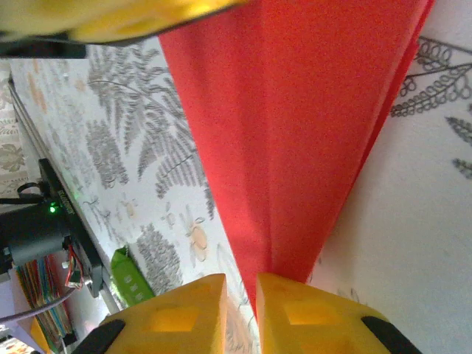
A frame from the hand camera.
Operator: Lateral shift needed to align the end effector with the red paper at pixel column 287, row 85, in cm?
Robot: 1.1 centimetres to the right.
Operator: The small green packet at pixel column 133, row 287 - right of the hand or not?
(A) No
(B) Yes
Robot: (A)
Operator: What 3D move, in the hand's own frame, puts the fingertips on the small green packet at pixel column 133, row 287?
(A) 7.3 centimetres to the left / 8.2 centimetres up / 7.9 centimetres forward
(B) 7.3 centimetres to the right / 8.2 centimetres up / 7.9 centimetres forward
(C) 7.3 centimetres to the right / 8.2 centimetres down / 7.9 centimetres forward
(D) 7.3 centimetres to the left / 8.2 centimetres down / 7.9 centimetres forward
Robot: (D)
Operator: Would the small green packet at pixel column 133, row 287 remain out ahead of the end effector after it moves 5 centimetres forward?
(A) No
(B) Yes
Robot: (B)
